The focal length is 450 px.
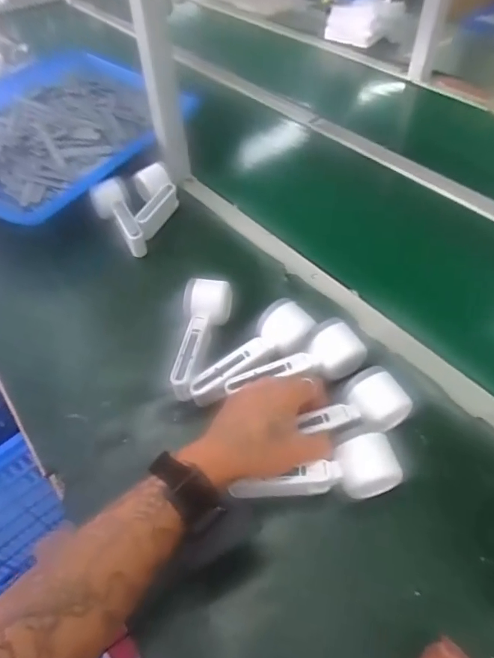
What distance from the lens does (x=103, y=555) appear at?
1.080ft

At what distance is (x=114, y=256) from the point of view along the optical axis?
2.413 feet

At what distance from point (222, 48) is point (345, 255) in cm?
91.0

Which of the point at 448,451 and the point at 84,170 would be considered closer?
the point at 448,451

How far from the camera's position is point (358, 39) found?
1.198 meters

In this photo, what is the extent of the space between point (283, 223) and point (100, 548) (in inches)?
37.52

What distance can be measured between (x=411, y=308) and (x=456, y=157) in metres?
0.409

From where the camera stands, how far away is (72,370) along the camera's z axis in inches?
28.28

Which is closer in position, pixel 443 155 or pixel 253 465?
pixel 253 465

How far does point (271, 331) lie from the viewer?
0.516 m

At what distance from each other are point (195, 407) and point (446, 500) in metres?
0.279

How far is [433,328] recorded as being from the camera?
37.80 inches

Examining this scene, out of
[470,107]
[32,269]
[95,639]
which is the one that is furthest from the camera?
[470,107]

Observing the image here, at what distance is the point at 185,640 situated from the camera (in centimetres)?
38.6

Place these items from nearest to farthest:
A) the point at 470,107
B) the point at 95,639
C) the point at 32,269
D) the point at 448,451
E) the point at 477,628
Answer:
the point at 95,639, the point at 477,628, the point at 448,451, the point at 32,269, the point at 470,107

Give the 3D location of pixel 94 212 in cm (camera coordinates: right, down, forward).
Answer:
(-24.1, -18.3, 70.8)

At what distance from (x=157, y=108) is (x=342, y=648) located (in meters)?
0.758

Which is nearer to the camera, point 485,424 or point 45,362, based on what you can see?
point 485,424

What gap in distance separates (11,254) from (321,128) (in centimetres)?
70.9

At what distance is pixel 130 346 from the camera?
77.1cm

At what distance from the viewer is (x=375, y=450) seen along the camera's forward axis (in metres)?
0.425

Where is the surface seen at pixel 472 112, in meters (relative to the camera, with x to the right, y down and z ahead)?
(0.525, -0.504, 1.046)

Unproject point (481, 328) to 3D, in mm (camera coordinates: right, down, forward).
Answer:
(436, -2, 836)
